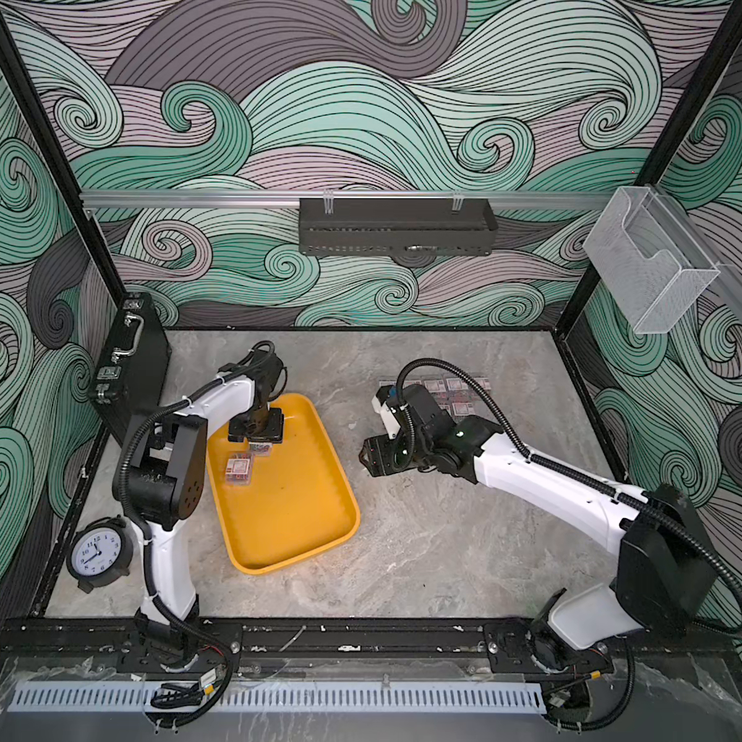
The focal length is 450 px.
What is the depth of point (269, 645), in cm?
76.0
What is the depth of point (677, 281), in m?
0.749
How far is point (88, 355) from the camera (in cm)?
105.2
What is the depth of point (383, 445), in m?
0.745
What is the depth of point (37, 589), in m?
0.858
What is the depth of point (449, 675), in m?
0.723
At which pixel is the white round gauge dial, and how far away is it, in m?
(99, 551), 0.829 m
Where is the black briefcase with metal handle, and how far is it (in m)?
(126, 391), 0.868 m
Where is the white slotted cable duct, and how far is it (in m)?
(283, 696), 0.713 m
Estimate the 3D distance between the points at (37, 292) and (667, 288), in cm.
114.6
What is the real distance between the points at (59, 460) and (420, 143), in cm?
98.4
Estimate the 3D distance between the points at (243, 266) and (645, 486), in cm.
104.3
